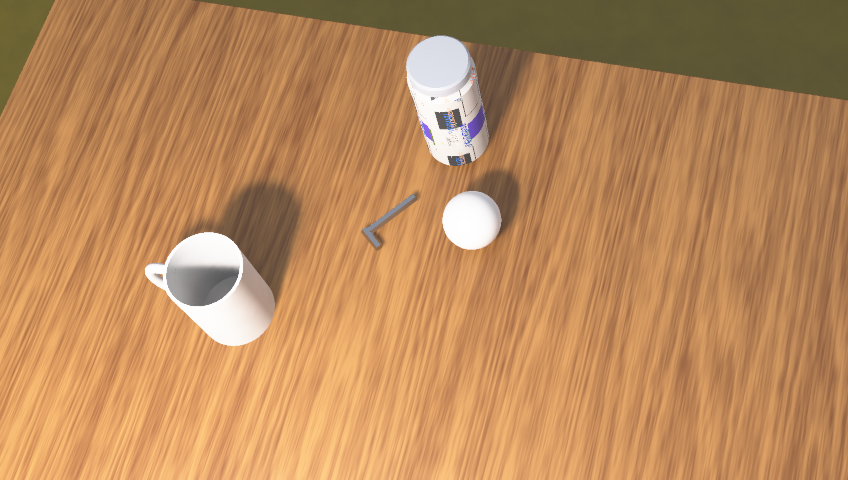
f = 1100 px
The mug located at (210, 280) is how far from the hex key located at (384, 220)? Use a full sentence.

The segment joining the hex key located at (384, 220) and the mug located at (210, 280) has a length of 18.3 cm.

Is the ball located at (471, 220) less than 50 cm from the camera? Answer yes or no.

no

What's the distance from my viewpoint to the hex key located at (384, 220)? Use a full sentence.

The scene depth at the hex key located at (384, 220) is 109.9 cm.

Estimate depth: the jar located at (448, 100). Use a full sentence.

The distance from the camera to the jar located at (448, 100) is 99.9 cm.

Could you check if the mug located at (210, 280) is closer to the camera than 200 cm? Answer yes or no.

yes

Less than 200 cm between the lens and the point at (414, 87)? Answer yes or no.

yes

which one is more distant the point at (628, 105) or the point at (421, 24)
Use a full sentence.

Comparing the point at (628, 105) with the point at (421, 24), the object at greater depth is the point at (421, 24).

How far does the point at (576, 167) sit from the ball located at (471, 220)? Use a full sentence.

The point at (576, 167) lies at a distance from the ball located at (471, 220) of about 13.7 cm.

